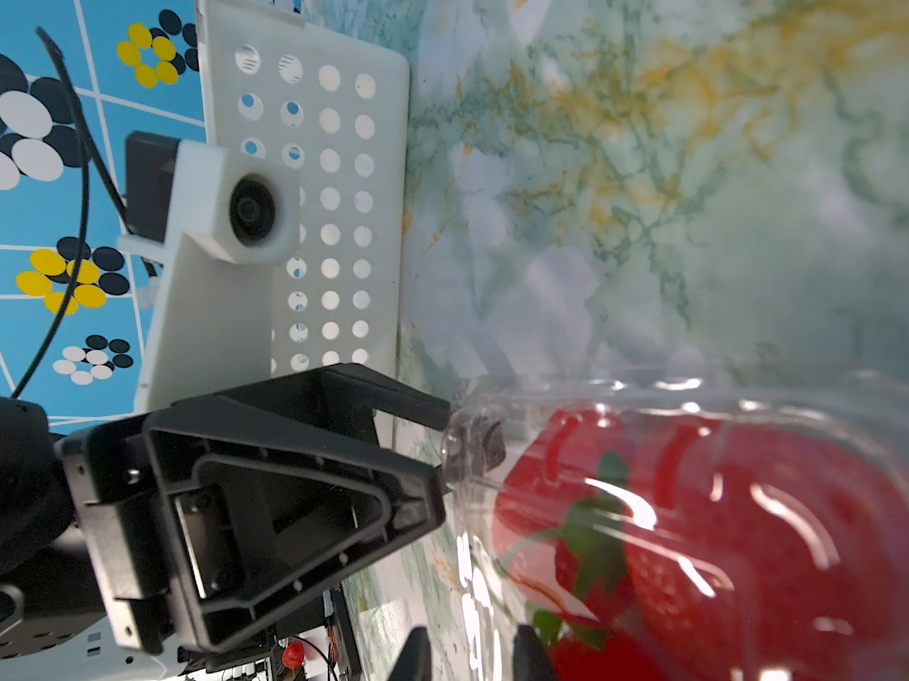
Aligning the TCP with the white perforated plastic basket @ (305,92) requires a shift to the left.
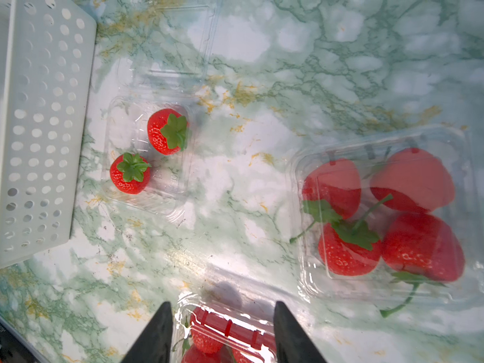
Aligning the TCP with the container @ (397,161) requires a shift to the right.
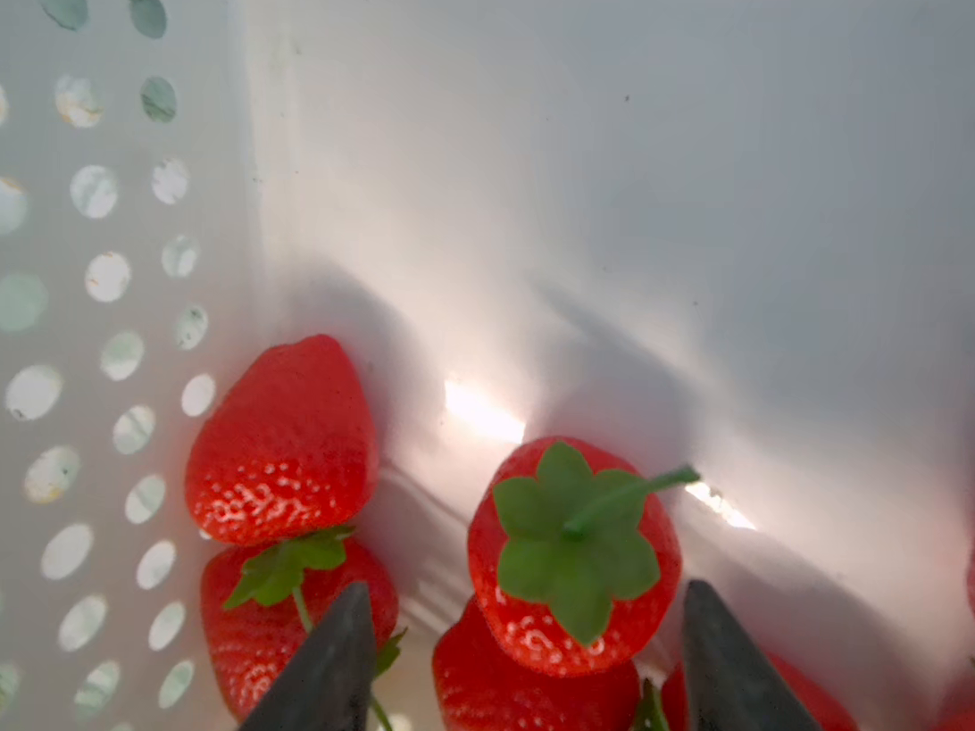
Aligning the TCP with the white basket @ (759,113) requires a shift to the right.
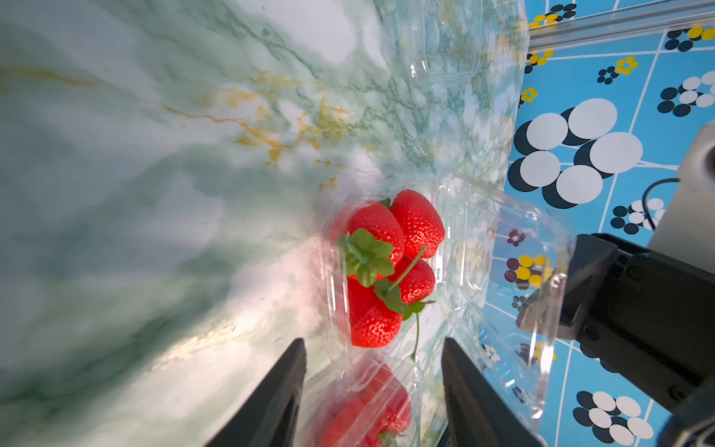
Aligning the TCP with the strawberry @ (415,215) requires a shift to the right.
